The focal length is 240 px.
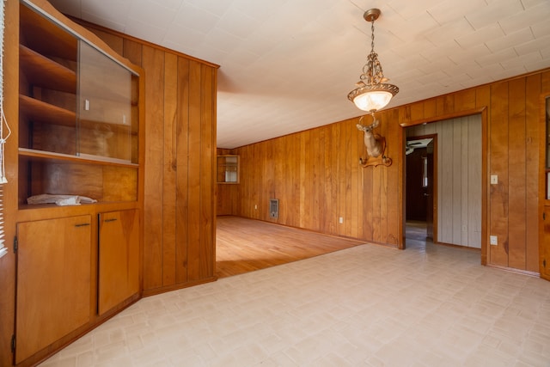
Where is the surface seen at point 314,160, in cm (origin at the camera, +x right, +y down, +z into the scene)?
(95, -57, 588)

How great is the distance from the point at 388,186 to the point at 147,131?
3934mm

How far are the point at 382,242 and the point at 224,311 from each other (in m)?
3.39

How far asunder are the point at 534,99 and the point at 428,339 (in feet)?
10.7

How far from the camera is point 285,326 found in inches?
72.8

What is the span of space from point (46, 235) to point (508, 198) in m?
4.77

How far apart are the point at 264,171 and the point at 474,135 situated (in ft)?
16.8

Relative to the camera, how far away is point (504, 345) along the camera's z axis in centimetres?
163

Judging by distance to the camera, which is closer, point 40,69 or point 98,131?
point 40,69

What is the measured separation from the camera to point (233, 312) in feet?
6.76

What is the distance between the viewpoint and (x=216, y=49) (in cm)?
249

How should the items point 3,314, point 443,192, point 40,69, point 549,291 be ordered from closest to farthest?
point 3,314 < point 40,69 < point 549,291 < point 443,192

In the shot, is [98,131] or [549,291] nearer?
[98,131]

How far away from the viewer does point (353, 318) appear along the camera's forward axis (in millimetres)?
1962

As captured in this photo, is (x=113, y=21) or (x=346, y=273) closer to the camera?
(x=113, y=21)

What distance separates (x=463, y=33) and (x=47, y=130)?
3.70 meters

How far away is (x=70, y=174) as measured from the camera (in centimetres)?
202

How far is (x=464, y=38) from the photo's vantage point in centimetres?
229

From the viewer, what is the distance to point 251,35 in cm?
226

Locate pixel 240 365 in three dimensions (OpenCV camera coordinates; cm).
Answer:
(-21, 109, 144)

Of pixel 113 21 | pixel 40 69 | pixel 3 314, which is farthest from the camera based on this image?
pixel 113 21

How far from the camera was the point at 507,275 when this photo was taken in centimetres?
296

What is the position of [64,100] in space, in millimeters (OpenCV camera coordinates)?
(-1769, -692, 2021)
